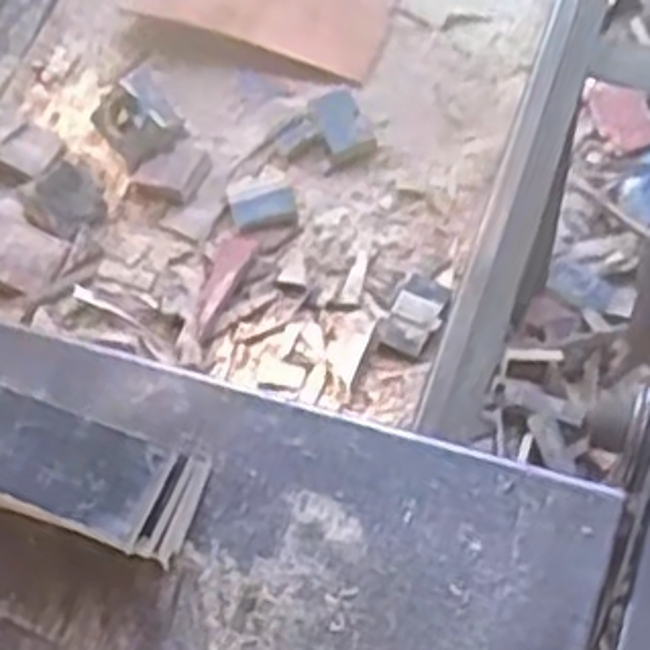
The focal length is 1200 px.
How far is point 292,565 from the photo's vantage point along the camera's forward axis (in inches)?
27.96

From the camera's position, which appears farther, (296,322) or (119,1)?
(119,1)

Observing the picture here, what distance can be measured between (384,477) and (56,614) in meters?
0.215

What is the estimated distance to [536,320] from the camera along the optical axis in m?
1.341

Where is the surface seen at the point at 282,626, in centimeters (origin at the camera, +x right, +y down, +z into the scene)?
(-2.5, 17.6, 69.2)

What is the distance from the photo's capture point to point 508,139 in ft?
3.003

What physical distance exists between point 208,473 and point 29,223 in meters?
0.291

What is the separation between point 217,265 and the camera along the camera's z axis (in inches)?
35.09

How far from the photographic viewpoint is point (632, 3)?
159.6cm

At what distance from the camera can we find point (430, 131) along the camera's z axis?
3.117ft

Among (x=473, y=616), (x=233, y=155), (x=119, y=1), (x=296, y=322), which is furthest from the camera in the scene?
(x=119, y=1)

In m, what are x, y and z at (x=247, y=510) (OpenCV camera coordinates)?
(-0.047, 0.113, 0.730)

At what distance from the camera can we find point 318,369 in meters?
0.842

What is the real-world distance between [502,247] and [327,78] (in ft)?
0.734

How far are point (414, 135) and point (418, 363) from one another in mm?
209

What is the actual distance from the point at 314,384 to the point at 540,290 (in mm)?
587

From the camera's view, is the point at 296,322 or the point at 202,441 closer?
the point at 202,441

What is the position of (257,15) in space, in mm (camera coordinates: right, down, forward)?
(-55, -251, 1000)

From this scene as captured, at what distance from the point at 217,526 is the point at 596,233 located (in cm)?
83.6

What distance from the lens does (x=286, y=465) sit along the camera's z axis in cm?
73.9

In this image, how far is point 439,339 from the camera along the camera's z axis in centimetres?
83.2

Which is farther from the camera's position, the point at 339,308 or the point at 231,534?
the point at 339,308

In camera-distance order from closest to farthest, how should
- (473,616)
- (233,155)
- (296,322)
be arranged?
1. (473,616)
2. (296,322)
3. (233,155)
